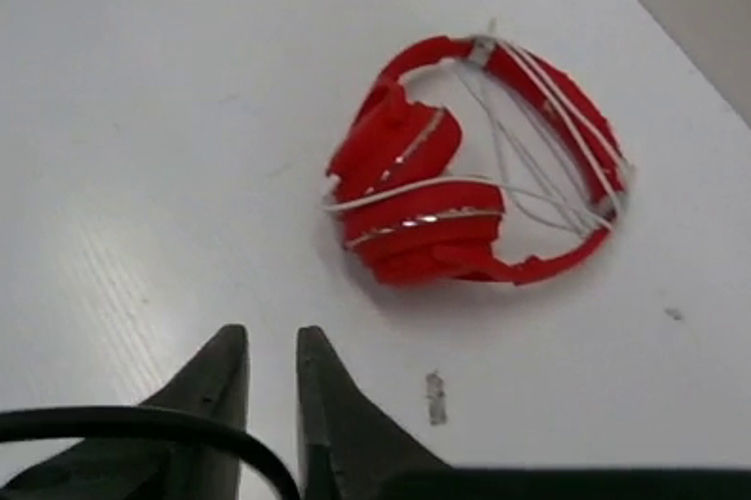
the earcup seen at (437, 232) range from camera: 40.0 cm
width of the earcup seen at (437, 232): 5.0 cm
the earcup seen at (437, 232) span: 8.6 cm
